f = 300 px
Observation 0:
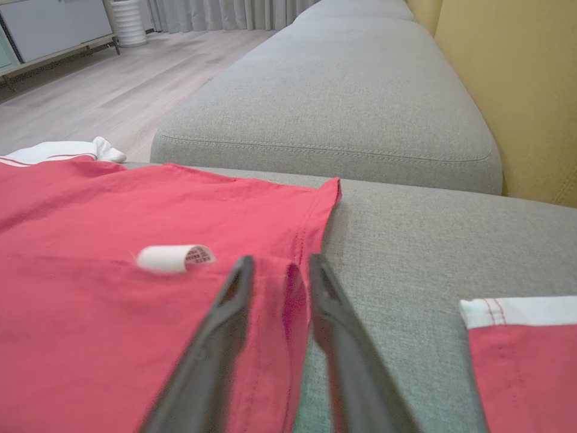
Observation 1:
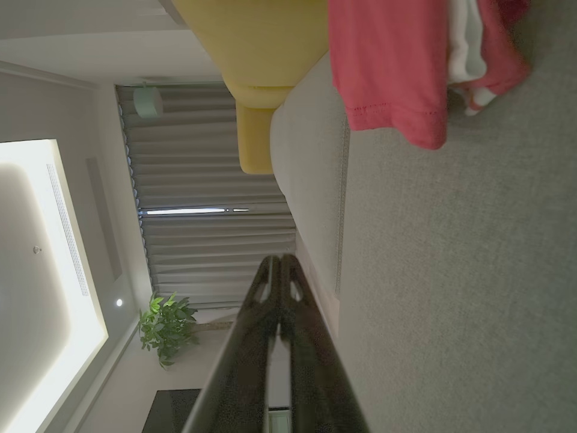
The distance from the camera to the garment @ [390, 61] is 18 cm.
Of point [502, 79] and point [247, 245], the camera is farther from point [247, 245].
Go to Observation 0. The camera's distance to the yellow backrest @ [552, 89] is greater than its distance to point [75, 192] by 12 cm.
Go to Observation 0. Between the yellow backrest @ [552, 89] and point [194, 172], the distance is 43 cm.
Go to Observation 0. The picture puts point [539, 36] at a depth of 42 cm.
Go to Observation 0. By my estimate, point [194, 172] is 28 cm from the camera.
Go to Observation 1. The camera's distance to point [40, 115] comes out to 249 cm.
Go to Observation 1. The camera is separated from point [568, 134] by 11 cm.
